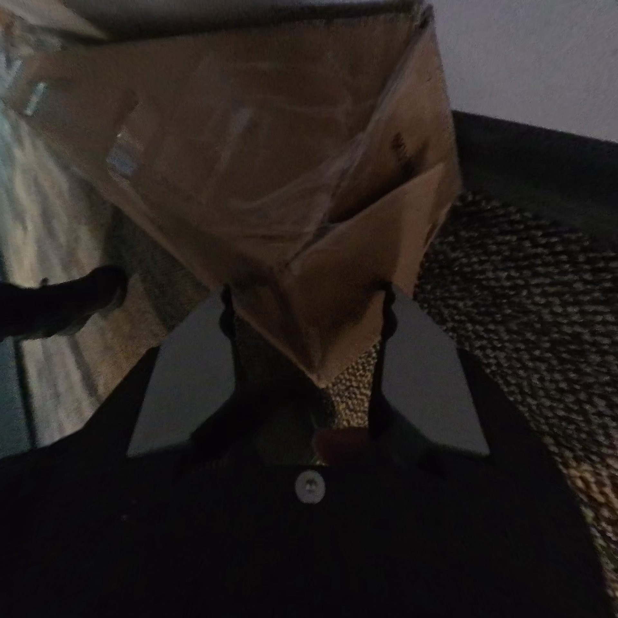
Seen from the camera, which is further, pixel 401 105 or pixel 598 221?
pixel 598 221

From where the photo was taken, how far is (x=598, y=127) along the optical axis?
0.342ft

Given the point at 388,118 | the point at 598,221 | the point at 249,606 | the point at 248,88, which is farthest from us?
the point at 598,221

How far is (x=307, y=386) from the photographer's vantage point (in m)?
0.292

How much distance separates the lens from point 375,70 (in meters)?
0.088

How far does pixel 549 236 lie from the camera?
0.532ft

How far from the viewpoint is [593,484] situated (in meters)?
0.158

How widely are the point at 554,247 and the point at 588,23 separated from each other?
4.86 inches

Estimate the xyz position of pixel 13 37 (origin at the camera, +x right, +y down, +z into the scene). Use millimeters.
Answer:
(-1490, -1368, 1308)

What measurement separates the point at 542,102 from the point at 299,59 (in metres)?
0.100

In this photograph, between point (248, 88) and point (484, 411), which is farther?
point (248, 88)

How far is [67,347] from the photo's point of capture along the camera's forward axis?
1096 mm

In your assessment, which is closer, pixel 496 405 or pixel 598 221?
pixel 496 405

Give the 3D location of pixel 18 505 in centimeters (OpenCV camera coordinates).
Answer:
(-22.5, 15.2, 20.1)

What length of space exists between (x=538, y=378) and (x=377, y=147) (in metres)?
0.181

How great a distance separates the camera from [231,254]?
0.114m

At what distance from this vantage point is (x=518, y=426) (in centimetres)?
6.5

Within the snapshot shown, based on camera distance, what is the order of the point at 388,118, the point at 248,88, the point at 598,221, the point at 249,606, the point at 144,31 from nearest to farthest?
the point at 249,606
the point at 388,118
the point at 248,88
the point at 598,221
the point at 144,31

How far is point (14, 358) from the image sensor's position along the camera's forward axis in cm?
240.3

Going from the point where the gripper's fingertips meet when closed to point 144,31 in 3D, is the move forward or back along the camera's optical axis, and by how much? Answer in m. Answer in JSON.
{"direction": "forward", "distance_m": 0.118}

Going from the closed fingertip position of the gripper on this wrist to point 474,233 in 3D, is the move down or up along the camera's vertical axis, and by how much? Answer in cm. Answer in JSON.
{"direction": "up", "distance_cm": 4.0}

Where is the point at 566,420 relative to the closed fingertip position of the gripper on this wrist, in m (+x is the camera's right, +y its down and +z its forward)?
(0.163, 0.084, 0.011)

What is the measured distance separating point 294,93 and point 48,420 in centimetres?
228.1

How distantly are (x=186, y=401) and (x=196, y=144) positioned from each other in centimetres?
12.6

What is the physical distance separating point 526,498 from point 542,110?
0.477 ft

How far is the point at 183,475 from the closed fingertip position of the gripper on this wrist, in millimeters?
112

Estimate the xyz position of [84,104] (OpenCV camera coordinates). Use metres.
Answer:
(-0.199, -0.182, 0.230)
